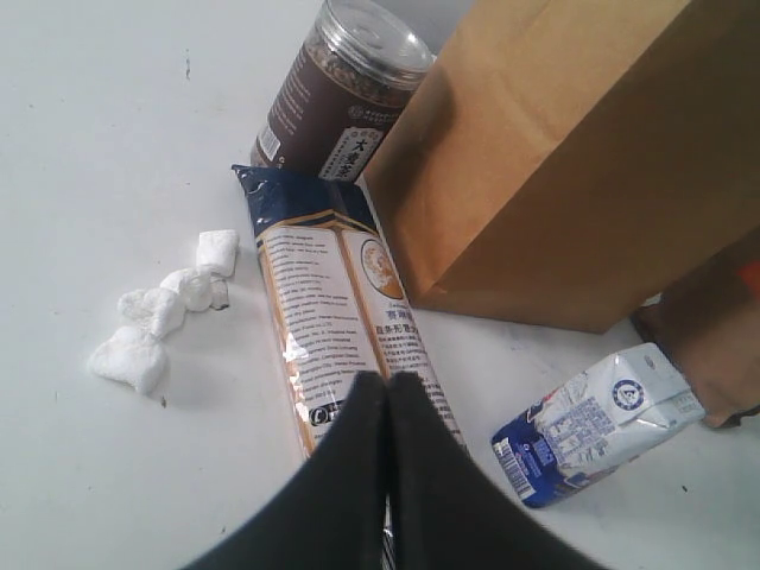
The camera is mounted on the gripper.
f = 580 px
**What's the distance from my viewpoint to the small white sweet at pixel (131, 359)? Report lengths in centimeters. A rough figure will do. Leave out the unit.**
25

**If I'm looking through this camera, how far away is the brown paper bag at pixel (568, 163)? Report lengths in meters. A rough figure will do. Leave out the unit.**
0.30

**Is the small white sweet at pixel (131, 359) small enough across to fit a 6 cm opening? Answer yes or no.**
yes

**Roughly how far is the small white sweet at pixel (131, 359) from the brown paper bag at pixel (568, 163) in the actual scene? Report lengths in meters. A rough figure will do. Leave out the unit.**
0.22

